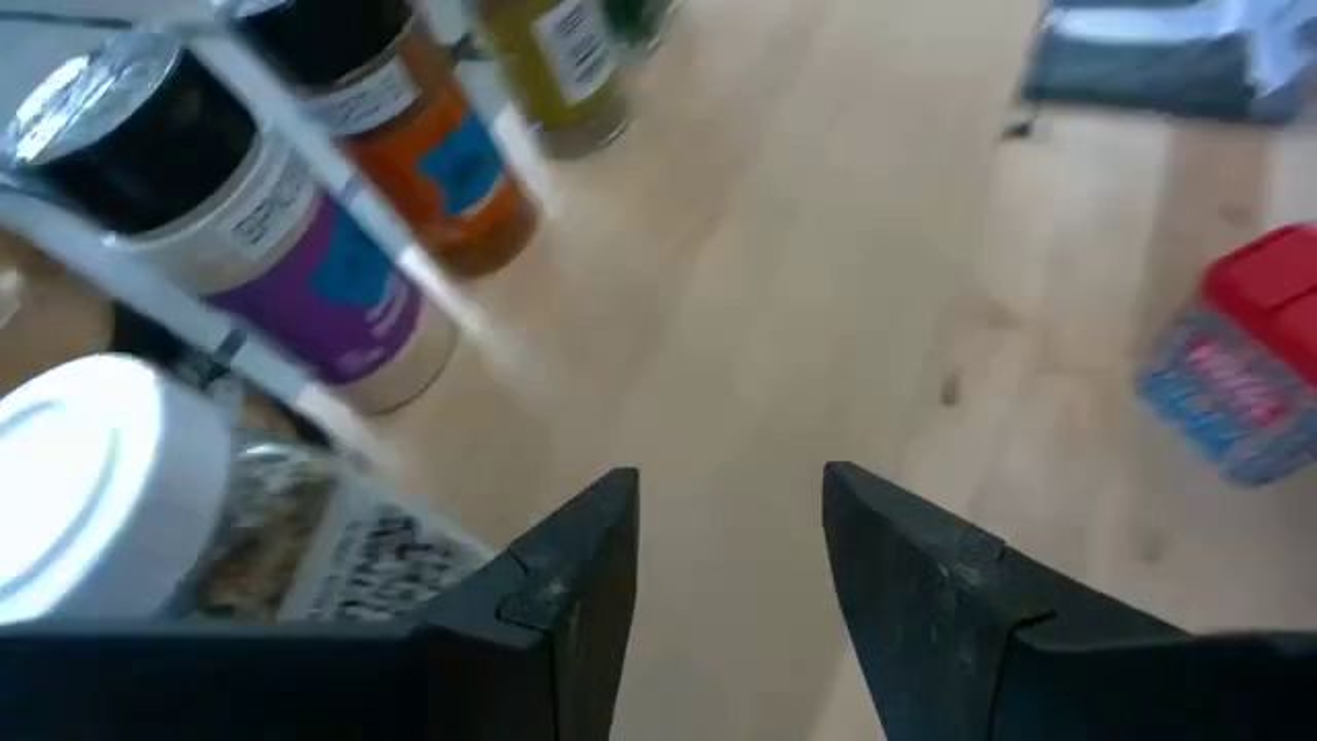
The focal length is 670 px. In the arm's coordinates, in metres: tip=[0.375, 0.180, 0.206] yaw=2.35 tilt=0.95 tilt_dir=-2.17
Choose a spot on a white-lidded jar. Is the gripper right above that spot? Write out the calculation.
White-lidded jar: pixel (180, 517)
Where the gripper would land: (775, 592)
Error right in the picture: about -0.059 m
Error up in the picture: about -0.015 m, after correcting for the viewing angle (in raw pixels, the point is above the landing spot)
Picture right, in the arm's axes = (cos(yaw), sin(yaw)) = (cos(2.35), sin(2.35)) = (-0.703, 0.711)
Picture up, in the arm's axes = (-sin(yaw), cos(yaw)) = (-0.711, -0.703)
Move = error right * picture right + error up * picture up = -0.059 * (-0.703, 0.711) + (-0.015) * (-0.711, -0.703) = (0.052, -0.031) m
New position = tip + move = (0.375, 0.180) + (0.052, -0.031) = (0.427, 0.149) m
Length of the move = sqrt(0.052^2 + (-0.031)^2) = 0.061 m
Lined up (within 0.02 m)? 0.061 >= 0.02, so no
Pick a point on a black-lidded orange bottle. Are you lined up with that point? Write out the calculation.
Black-lidded orange bottle: pixel (359, 60)
Where the gripper would land: (775, 592)
Error right in the picture: about -0.086 m
Error up in the picture: about 0.118 m
Picture right, in the arm's axes = (cos(yaw), sin(yaw)) = (cos(2.35), sin(2.35)) = (-0.703, 0.711)
Picture up, in the arm's axes = (-sin(yaw), cos(yaw)) = (-0.711, -0.703)
Move = error right * picture right + error up * picture up = -0.086 * (-0.703, 0.711) + 0.118 * (-0.711, -0.703) = (-0.023, -0.144) m
New position = tip + move = (0.375, 0.180) + (-0.023, -0.144) = (0.352, 0.036) m
Length of the move = sqrt((-0.023)^2 + (-0.144)^2) = 0.146 m
Lined up (within 0.02 m)? 0.146 >= 0.02, so no
